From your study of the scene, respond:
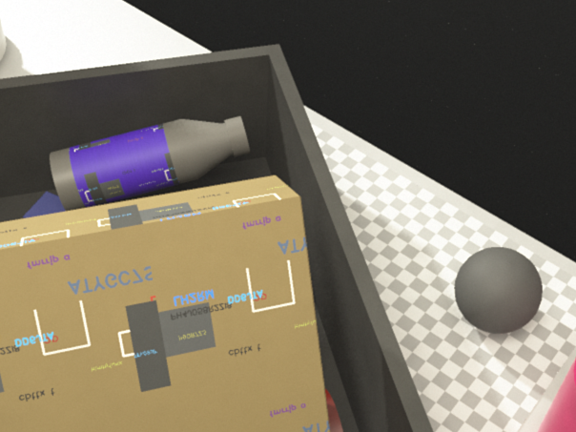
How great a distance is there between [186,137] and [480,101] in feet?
1.960

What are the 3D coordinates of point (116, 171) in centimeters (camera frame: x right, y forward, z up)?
(-12.9, 68.9, 3.4)

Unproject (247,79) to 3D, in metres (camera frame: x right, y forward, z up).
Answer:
(-0.033, 0.741, 0.111)

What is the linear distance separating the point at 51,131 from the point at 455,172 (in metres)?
0.708

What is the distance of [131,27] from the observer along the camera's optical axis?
36.79 inches

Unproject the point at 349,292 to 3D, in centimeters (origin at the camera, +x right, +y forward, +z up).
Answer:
(4.1, 60.2, -5.1)

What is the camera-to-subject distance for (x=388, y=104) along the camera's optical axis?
1.300 meters

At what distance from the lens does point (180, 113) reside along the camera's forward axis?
750 mm

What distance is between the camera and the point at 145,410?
0.502m

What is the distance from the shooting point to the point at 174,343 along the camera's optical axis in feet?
1.631

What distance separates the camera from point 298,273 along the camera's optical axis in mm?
504

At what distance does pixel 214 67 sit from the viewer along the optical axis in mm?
723

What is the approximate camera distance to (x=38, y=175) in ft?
2.503

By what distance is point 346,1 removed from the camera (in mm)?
1234
